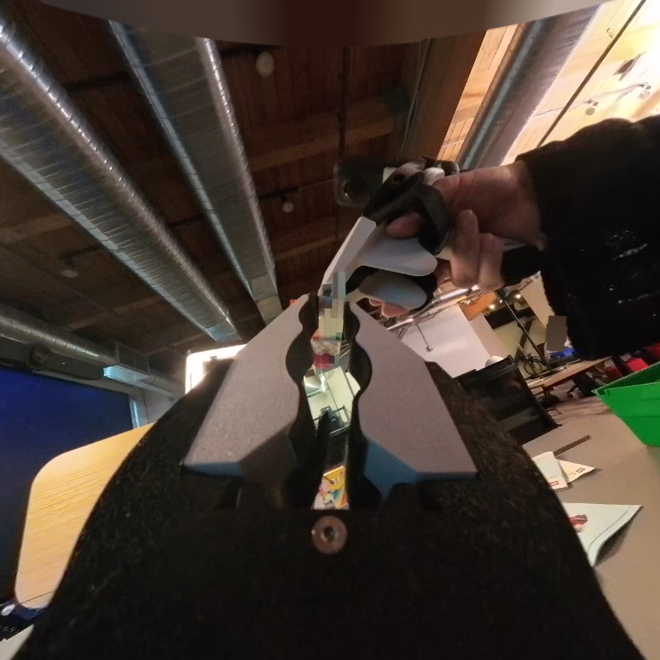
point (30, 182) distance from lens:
1.54 meters.
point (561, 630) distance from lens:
0.04 meters.
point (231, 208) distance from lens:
2.32 meters.
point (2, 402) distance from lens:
1.33 meters.
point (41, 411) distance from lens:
1.49 meters.
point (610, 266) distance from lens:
0.17 meters.
